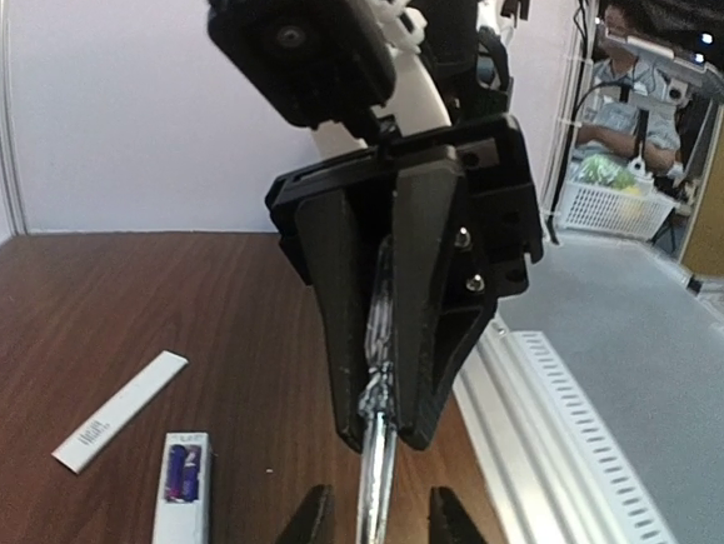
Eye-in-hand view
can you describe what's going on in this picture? a black robot gripper is holding a thin, shiny item over a brown wood-look table. on the table there's a white device with an open compartment showing purple batteries, plus a flat white strip beside it. in the background on the right, a person sits behind a white basket.
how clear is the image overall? it's a bit soft and grainy, though the main things are still easy to make out.
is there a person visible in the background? yes, someone is sitting at the upper right.
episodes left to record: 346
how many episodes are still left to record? 346 episodes
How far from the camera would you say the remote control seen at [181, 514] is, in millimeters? 206 mm
